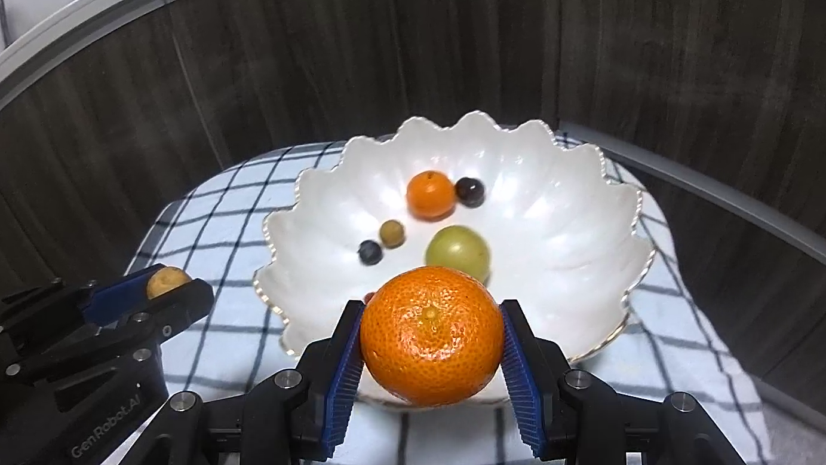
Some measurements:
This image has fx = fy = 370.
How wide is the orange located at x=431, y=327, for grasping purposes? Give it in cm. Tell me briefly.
Edge to edge, the orange located at x=431, y=327 spans 4.1 cm.
